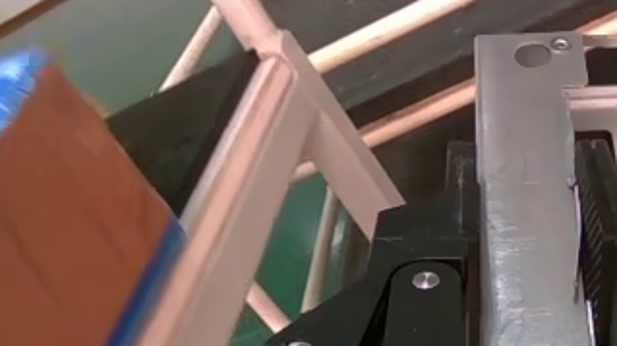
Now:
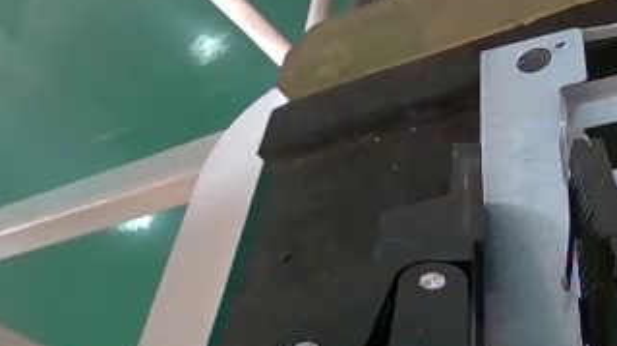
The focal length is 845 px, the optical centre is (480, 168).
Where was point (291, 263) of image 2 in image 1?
out of view
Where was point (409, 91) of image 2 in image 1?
out of view
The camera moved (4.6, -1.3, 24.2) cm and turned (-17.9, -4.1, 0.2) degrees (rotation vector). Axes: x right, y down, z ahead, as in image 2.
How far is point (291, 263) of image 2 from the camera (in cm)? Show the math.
Match in image 1: out of view, so can't triangulate
Depth ≈ 28.4 cm
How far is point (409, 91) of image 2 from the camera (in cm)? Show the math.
Match in image 1: out of view, so can't triangulate
Depth ≈ 29.9 cm
